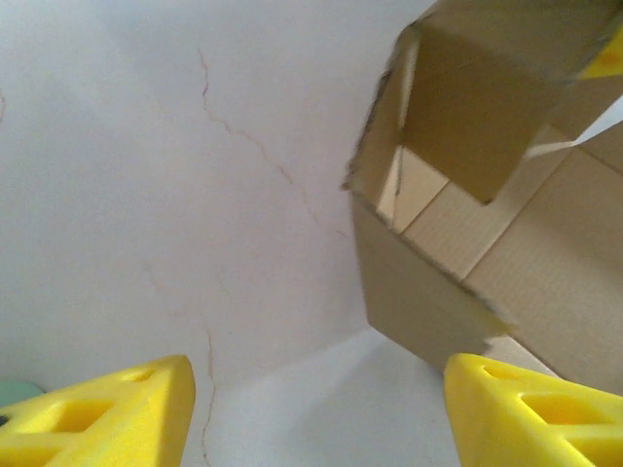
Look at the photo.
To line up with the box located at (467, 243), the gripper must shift right.
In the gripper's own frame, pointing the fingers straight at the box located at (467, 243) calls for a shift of 9.9 cm right and 4.3 cm down.
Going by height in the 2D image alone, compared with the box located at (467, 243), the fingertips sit lower.
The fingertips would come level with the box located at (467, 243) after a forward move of 15.4 cm.
